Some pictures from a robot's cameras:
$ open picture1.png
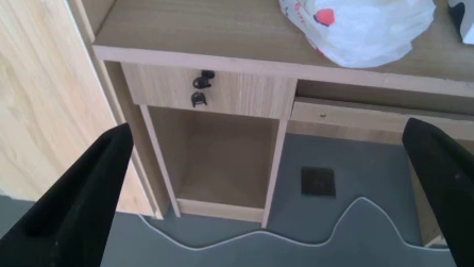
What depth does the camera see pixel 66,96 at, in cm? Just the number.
63.1

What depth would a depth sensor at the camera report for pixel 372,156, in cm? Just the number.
122.0

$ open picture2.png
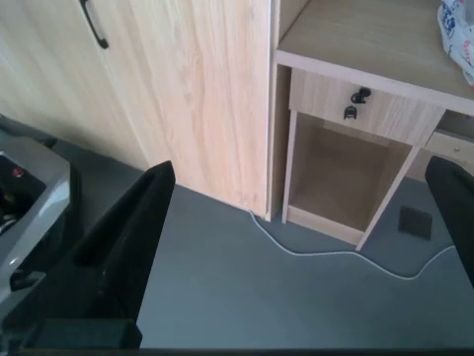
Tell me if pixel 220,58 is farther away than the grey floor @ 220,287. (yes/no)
No

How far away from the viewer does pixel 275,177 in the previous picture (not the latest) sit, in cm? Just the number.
82.1

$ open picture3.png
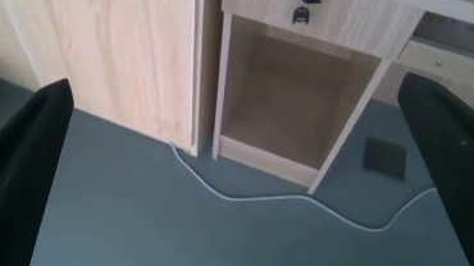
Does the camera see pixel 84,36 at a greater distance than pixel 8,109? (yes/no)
No

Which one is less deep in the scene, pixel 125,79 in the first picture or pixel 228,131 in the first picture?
pixel 125,79 in the first picture

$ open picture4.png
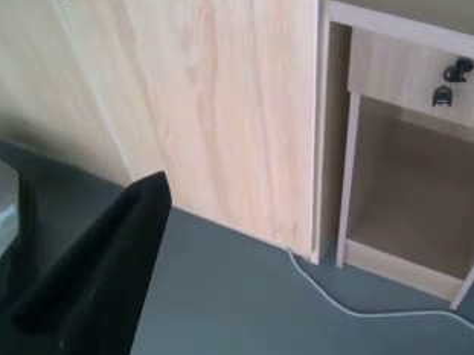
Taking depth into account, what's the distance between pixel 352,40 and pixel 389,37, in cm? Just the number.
5.1

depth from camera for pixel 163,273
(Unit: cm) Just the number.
115.5

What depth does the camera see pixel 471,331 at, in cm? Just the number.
99.0

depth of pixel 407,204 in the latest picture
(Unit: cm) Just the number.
105.2

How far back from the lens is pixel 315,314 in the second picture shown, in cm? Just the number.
95.6

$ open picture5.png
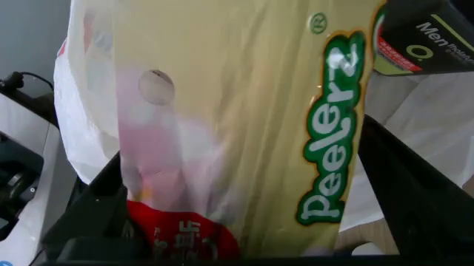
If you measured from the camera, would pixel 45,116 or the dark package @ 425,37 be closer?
dark package @ 425,37

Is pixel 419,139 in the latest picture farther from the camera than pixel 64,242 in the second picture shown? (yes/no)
No

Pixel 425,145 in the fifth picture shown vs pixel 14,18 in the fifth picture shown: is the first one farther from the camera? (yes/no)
No

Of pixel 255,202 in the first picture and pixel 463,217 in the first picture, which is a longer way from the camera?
pixel 255,202 in the first picture

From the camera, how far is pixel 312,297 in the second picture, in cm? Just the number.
98.7

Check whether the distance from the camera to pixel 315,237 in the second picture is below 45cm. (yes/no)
No

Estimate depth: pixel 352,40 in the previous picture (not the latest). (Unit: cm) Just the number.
63.0

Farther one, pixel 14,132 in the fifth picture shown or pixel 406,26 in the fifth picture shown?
pixel 14,132 in the fifth picture shown

